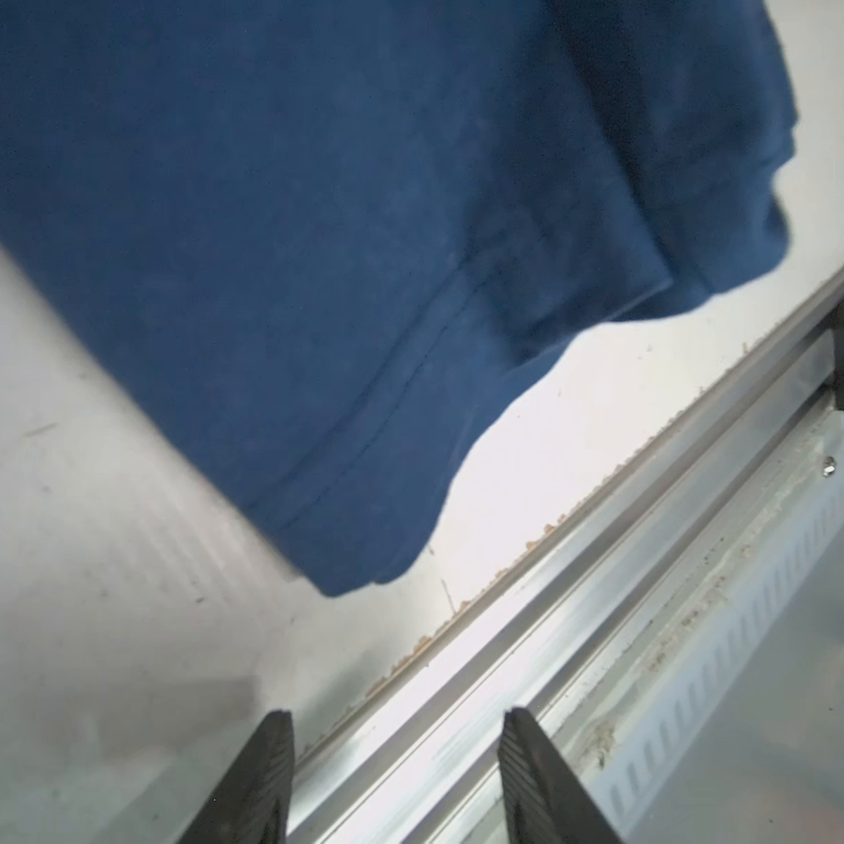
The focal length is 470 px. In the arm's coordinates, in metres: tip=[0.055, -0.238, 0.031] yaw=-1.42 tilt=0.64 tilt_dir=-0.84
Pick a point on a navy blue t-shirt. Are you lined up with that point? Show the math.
Navy blue t-shirt: pixel (326, 209)
Spot straight below the gripper: (332, 676)
Error right in the picture ≈ -0.009 m
Error up in the picture ≈ 0.088 m
Picture right, in the arm's axes = (cos(yaw), sin(yaw)) = (cos(-1.42), sin(-1.42)) = (0.150, -0.989)
Picture up, in the arm's axes = (-sin(yaw), cos(yaw)) = (0.989, 0.150)
Move = error right × picture right + error up × picture up = -0.009 × (0.150, -0.989) + 0.088 × (0.989, 0.150) = (0.086, 0.022) m
Goal = tip + move = (0.055, -0.238) + (0.086, 0.022) = (0.141, -0.216) m
Length of the move = √(0.086² + 0.022²) = 0.089 m
Lined up (within 0.02 m)? 0.089 ≥ 0.02, so no
